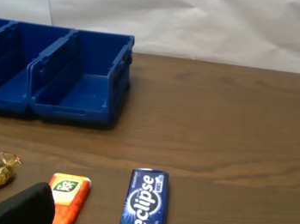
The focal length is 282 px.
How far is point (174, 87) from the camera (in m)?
0.51
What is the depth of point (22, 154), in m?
0.32
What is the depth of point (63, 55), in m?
0.41
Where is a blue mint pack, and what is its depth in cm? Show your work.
Position in the image: (144, 208)
Endpoints: (124, 207), (166, 212)
Size in the image = sqrt((166 - 124)**2 + (212 - 207)**2) = 42 px
True size ~ 3.8 cm
Distance = focal length * true size / size in the image = 282 * 3.8 / 42 = 25.5 cm
